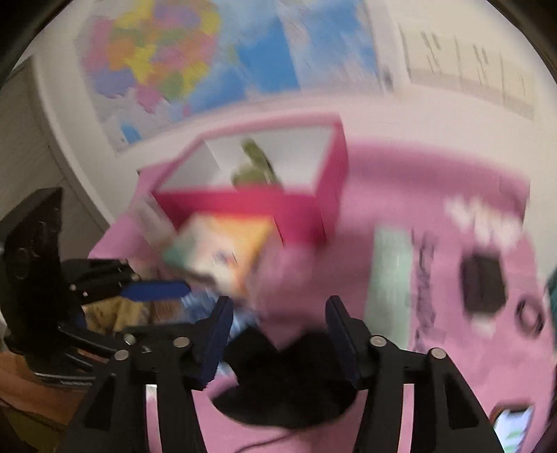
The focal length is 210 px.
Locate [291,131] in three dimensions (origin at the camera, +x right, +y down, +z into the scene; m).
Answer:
(0.018, -0.185, 0.315)

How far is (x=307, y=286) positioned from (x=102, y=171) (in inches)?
46.09

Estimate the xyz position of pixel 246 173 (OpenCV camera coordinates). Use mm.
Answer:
(-52, -111, 316)

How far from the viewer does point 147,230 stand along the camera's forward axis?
0.794 ft

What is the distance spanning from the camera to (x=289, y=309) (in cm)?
21.3

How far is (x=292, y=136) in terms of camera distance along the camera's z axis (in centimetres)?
32.2

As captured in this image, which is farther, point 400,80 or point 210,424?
point 400,80

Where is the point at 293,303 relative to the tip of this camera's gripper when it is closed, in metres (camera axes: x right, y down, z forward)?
(0.013, 0.023, 0.087)

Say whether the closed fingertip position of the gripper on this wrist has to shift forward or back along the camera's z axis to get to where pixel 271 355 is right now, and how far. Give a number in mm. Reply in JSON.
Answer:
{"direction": "forward", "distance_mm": 25}

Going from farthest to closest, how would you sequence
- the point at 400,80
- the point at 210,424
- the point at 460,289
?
the point at 400,80 → the point at 460,289 → the point at 210,424

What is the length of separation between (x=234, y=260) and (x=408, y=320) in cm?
17.8

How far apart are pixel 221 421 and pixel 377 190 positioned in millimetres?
355

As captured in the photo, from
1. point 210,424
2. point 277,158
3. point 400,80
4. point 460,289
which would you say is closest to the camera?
point 210,424

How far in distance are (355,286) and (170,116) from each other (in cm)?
54.2

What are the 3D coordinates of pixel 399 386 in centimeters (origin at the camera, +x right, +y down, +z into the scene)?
(3.7, 4.4, 4.9)

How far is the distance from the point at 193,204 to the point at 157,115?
1.242ft

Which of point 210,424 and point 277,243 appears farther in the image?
point 277,243

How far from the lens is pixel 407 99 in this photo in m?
0.225

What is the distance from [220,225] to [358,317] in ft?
0.589

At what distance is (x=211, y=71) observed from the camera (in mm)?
295

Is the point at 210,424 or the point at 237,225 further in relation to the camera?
the point at 237,225

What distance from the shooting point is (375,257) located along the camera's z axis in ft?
0.723

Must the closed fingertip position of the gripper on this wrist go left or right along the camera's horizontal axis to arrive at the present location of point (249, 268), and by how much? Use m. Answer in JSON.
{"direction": "left", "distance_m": 0.031}

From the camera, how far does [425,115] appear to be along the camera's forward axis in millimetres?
228

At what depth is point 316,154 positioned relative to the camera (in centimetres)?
33.4

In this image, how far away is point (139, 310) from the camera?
0.214 meters

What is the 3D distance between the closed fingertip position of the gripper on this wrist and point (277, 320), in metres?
0.088
